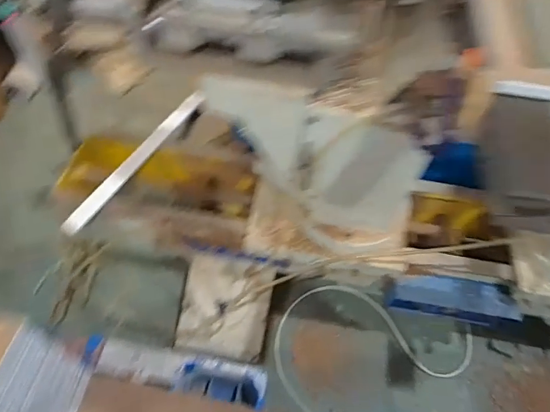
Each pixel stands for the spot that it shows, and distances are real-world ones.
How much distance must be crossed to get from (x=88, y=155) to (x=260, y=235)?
0.513 metres

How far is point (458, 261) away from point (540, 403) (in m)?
0.532

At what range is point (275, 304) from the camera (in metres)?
1.191

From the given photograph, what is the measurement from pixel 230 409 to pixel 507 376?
75.3 centimetres

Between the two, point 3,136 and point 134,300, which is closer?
point 134,300

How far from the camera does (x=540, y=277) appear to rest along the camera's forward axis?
92.6cm

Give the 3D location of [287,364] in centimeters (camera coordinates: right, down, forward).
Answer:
(3.4, 42.6, 111.8)

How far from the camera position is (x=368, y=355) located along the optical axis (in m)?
1.158

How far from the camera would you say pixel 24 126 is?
5.069 ft

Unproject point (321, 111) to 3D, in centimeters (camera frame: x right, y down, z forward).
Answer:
(7.6, -15.4, 67.9)

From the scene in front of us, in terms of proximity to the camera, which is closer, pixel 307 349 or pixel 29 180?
pixel 307 349

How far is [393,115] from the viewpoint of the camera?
64.2cm

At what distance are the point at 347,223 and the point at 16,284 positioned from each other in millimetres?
988

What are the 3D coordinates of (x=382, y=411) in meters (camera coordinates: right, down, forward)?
(0.279, 0.534, 1.083)

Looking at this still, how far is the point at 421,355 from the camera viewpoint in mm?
1160

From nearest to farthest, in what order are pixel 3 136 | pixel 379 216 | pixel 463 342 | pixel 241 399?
pixel 379 216, pixel 241 399, pixel 463 342, pixel 3 136

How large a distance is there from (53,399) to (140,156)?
57.2 cm

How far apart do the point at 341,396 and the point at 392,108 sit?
2.619 feet

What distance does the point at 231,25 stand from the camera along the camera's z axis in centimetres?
60.0

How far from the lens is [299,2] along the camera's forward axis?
597 mm

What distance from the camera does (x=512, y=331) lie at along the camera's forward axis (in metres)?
1.202

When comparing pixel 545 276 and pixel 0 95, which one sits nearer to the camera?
pixel 545 276

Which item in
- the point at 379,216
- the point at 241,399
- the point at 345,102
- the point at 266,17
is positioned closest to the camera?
the point at 266,17
